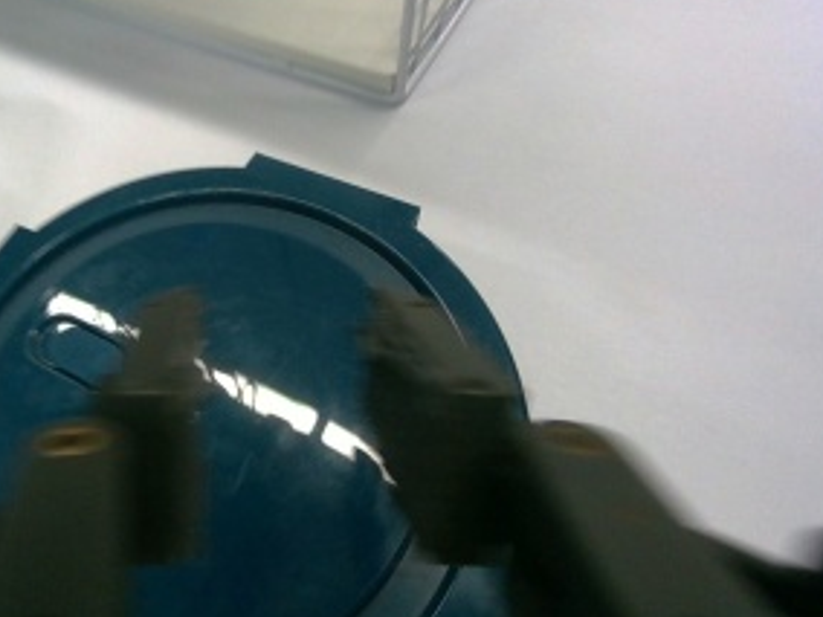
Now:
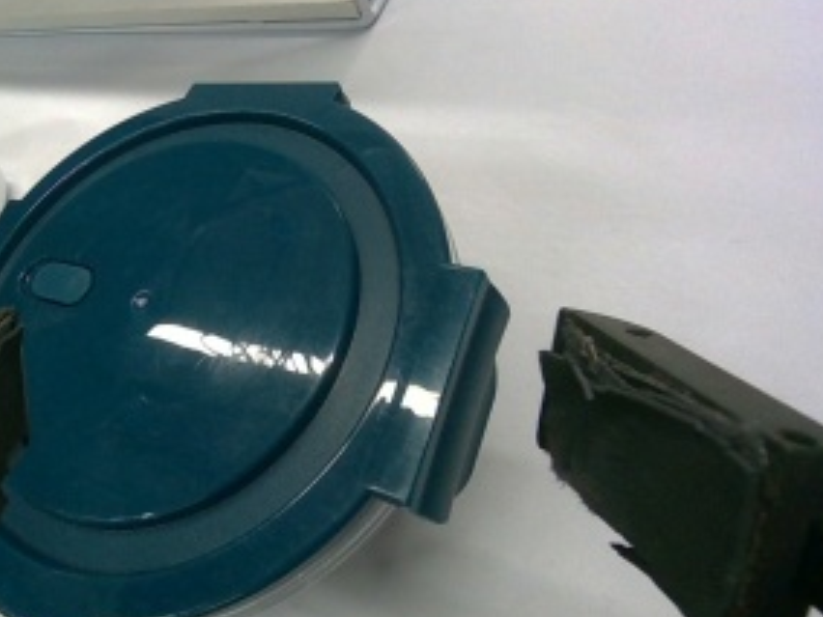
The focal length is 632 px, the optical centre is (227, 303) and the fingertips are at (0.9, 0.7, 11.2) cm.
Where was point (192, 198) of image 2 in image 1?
[251, 297]
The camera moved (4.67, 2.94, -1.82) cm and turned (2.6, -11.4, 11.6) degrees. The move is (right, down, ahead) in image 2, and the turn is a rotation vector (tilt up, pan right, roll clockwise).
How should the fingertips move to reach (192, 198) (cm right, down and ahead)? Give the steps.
Same point in image 1: (251, 297)
Lens distortion: small
Corrected for the turn = (251, 297) rotated by (-2.6, 11.4, -11.6) degrees = (380, 308)
Shift in x = 380 - 192 = 188 px
Pixels from centre = 380 - 227 = 153 px
Depth = (focal length · move right - pixels from centre · move ahead) / shift = (632 · 4.67 - 153 · (-1.82)) / 188 = (2951.44 - (-278.46)) / 188 = 3229.9 / 188 = 17.2 cm
Right of the camera = (x - centre x) · depth / focal length = (192 - 227) · 17.2 / 632 = -1.0 cm
Down from the camera = (y - centre y) · depth / focal length = (198 - 303) · 17.2 / 632 = -2.9 cm
Offset = (right, down, depth) - fingertips = (-1.0, -2.9, 17.2) - (0.9, 0.7, 11.2) = (-1.9, -3.6, 6.0) cm
Would the fingertips close on that exact spot? no
